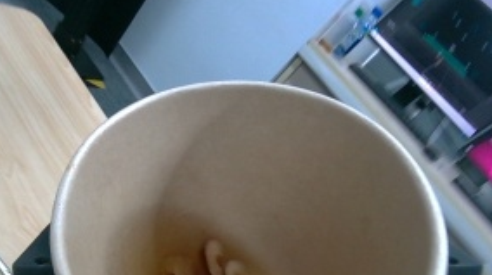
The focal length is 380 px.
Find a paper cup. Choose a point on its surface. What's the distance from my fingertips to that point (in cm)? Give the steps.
Where the fingertips would meet: pixel (224, 217), depth ≈ 11.2 cm
Paper cup: pixel (349, 213), depth ≈ 9.5 cm
Forward = object depth - fingertip depth = 9.5 - 11.2 = -1.7 cm
Right of the fingertips ≈ 3.0 cm
Down from the fingertips ≈ -0.2 cm
Distance = √(forward² + right² + down²) = √((-1.7)² + 3.0² + (-0.2)²) = 3.5 cm
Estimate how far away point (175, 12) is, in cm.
163.5
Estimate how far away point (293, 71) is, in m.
1.417
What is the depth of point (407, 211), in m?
0.077
